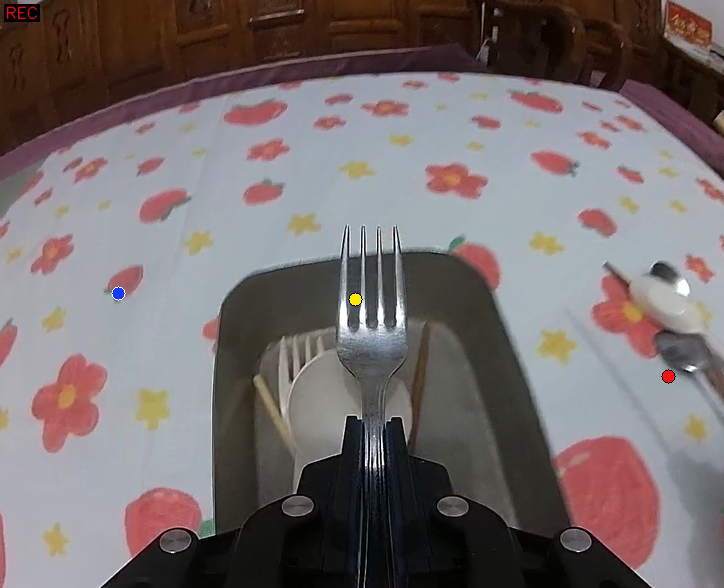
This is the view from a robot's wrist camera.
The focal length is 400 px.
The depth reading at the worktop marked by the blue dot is 10.1 inches.
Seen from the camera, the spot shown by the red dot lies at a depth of 7.6 inches.
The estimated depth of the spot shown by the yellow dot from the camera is 6.2 inches.
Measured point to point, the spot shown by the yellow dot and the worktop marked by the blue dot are 8.0 inches apart.
